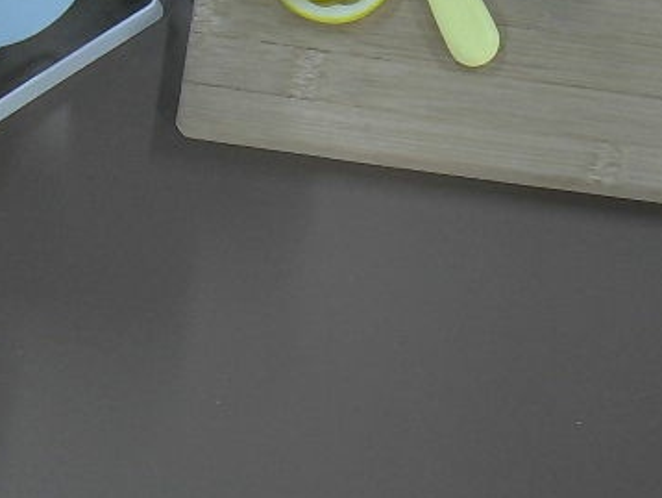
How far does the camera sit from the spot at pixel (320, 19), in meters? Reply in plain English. In camera coordinates, the spot at pixel (320, 19) has a depth of 0.377 m.
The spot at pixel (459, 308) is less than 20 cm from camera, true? No
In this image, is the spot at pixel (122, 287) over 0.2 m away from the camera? Yes
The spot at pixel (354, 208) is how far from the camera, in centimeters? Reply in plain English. The estimated depth of the spot at pixel (354, 208) from the camera is 38.8 cm.
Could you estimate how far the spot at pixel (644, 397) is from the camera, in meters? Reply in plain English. The depth of the spot at pixel (644, 397) is 0.372 m.
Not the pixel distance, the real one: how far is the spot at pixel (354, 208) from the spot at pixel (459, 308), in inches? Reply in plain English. The distance of the spot at pixel (354, 208) from the spot at pixel (459, 308) is about 2.6 in.
